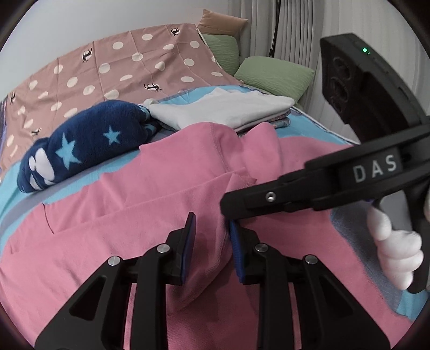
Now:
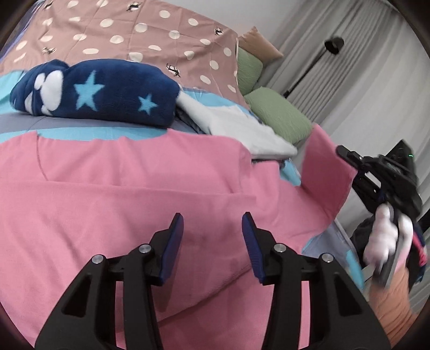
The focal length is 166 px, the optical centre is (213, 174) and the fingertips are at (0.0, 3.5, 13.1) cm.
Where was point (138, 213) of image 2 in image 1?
[118, 233]
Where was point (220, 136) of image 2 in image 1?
[186, 127]
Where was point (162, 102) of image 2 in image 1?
[122, 127]
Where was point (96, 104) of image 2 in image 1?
[78, 157]
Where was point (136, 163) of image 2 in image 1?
[116, 191]
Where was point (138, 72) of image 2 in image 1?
[94, 115]
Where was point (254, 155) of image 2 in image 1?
[238, 127]
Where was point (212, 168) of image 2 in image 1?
[191, 162]
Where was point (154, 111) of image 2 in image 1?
[121, 137]
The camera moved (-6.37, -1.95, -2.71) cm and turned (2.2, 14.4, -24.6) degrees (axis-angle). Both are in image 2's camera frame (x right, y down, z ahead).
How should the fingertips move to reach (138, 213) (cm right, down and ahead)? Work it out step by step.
Match in image 1: (118, 233)
Lens distortion: too large to triangulate
Depth by eye ≈ 12.2 cm
Right of the camera ≈ -6.0 cm
Down from the camera ≈ 3.1 cm
From the fingertips = (right, down, depth) − fingertips = (-6.0, 3.1, 12.2) − (0.0, 3.5, 13.1) = (-6.0, -0.4, -0.9) cm
If I closed now, would that point be between the fingertips? no
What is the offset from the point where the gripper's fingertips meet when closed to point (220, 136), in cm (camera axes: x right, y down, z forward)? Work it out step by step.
Match in image 1: (186, 127)
Lens distortion: small
With the camera's turn undone = (186, 127) rotated by (-2.2, -14.4, 24.6) degrees = (165, 115)
Shift in x = 165 − 220 = -55 px
Pixels from centre = 165 − 213 = -48 px
Depth = (focal length × move right − pixels from centre × move ahead) / shift = (166 × (-6.37) − (-48) × (-2.71)) / (-55) = (-1057.42 − 130.08) / (-55) = -1187.5 / (-55) = 21.6 cm
Right of the camera ≈ 0.9 cm
Down from the camera ≈ -5.1 cm
From the fingertips = (right, down, depth) − fingertips = (0.9, -5.1, 21.6) − (0.0, 3.5, 13.1) = (0.9, -8.6, 8.5) cm
If I closed now, would that point be between the fingertips? no
